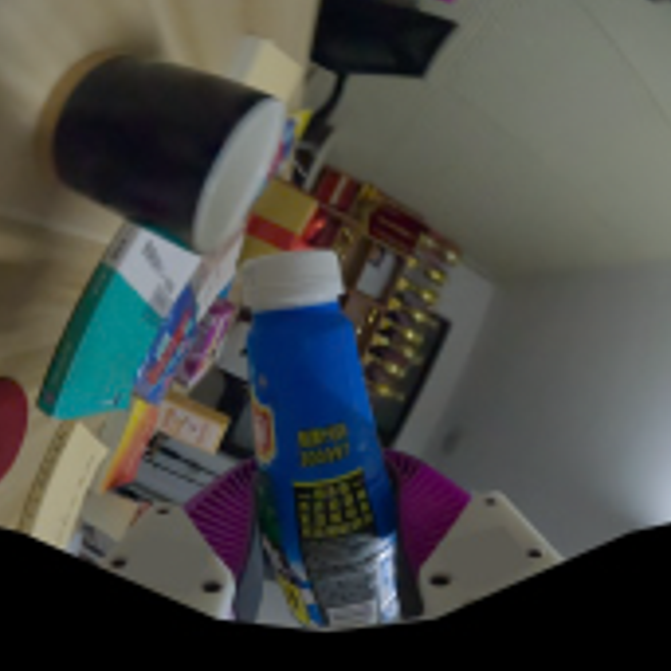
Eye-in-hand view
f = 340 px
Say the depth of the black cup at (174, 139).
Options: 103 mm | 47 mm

103 mm

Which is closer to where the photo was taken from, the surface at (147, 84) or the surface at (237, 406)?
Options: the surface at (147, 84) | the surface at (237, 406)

the surface at (147, 84)

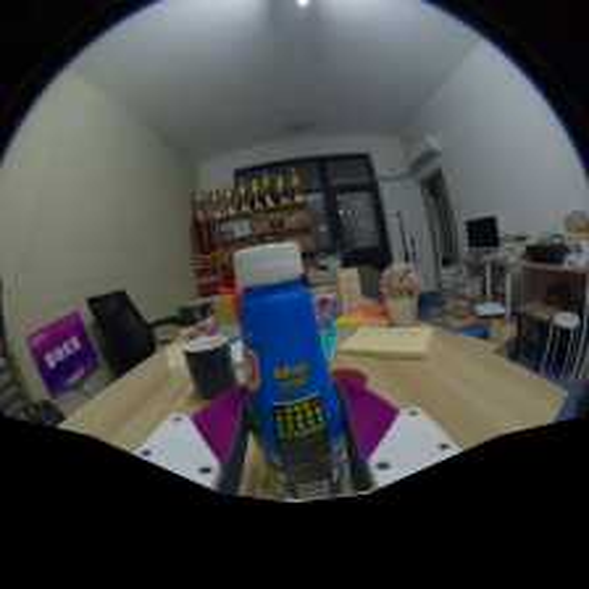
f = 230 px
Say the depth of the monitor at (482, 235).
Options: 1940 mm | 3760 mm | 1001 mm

1940 mm

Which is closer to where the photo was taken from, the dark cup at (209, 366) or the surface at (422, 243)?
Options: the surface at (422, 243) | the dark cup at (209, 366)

the dark cup at (209, 366)

